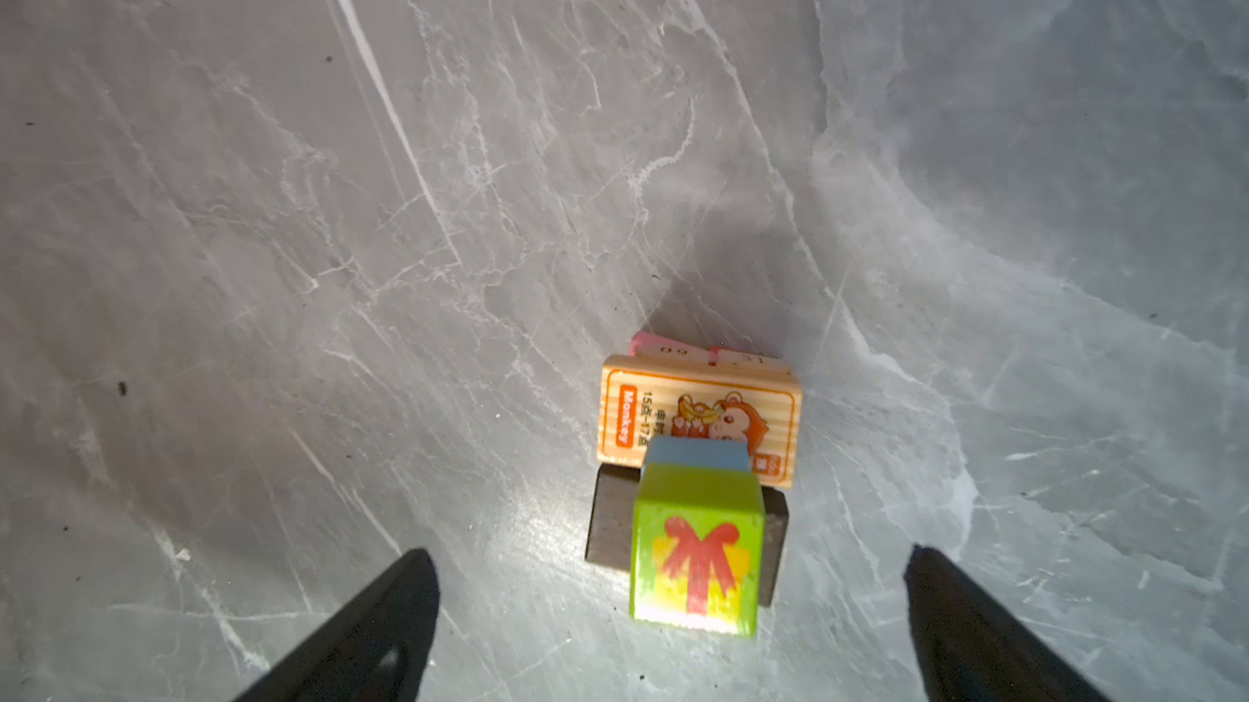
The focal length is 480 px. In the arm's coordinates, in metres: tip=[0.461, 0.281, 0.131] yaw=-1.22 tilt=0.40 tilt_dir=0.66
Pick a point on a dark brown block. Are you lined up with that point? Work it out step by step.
Dark brown block: pixel (617, 480)
Where the gripper would land: (674, 534)
Error right in the image ≈ -0.023 m
Error up in the image ≈ -0.007 m (as if seen from straight overhead; perspective puts the point's pixel above the landing spot)
Image right, in the arm's axes = (cos(yaw), sin(yaw)) = (cos(-1.22), sin(-1.22)) = (0.344, -0.939)
Image up, in the arm's axes = (-sin(yaw), cos(yaw)) = (0.939, 0.344)
Move = error right × image right + error up × image up = -0.023 × (0.344, -0.939) + (-0.007) × (0.939, 0.344) = (-0.014, 0.019) m
Target = tip + move = (0.461, 0.281) + (-0.014, 0.019) = (0.447, 0.300) m
Length of the move = √((-0.014)² + 0.019²) = 0.024 m
Lined up (within 0.02 m)? 0.024 ≥ 0.02, so no
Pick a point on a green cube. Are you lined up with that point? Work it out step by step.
Green cube: pixel (698, 507)
Where the gripper would land: (674, 534)
Error right in the image ≈ 0.005 m
Error up in the image ≈ 0.006 m
Image right, in the arm's axes = (cos(yaw), sin(yaw)) = (cos(-1.22), sin(-1.22)) = (0.344, -0.939)
Image up, in the arm's axes = (-sin(yaw), cos(yaw)) = (0.939, 0.344)
Move = error right × image right + error up × image up = 0.005 × (0.344, -0.939) + 0.006 × (0.939, 0.344) = (0.007, -0.003) m
Target = tip + move = (0.461, 0.281) + (0.007, -0.003) = (0.468, 0.278) m
Length of the move = √(0.007² + (-0.003)²) = 0.008 m
Lined up (within 0.02 m)? 0.008 < 0.02, so yes
